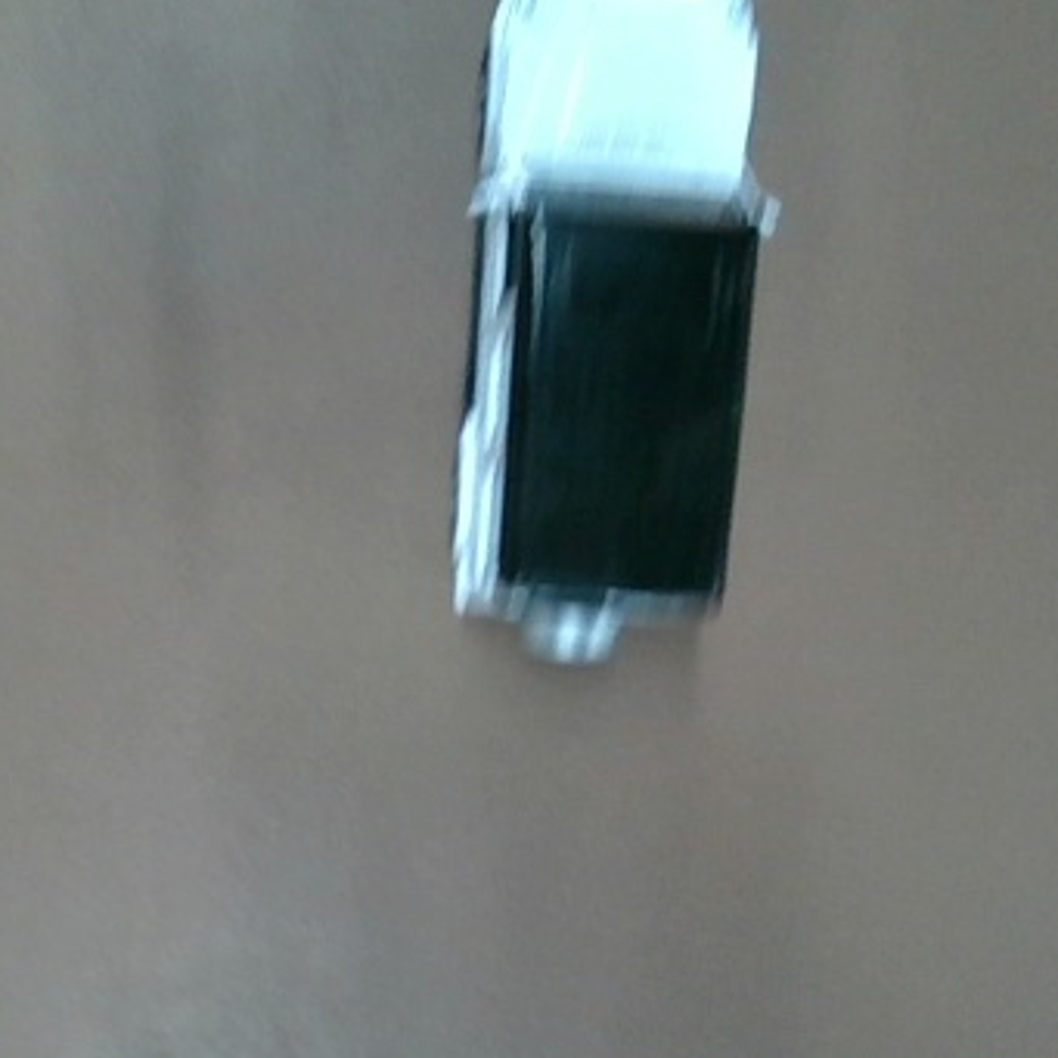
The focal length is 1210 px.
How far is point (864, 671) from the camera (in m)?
0.276
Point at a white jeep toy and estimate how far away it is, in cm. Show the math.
Pixel: (609, 370)
Edge pixels: (474, 295), (752, 320)
Apparent size = √((752 - 474)² + (320 - 295)²) = 279 px
Real size ≈ 5.1 cm
Distance from the camera = focal length × real size / apparent size = 1210 × 5.1 / 279 = 22.1 cm
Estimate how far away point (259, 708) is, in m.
0.275
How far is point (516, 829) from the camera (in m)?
0.281
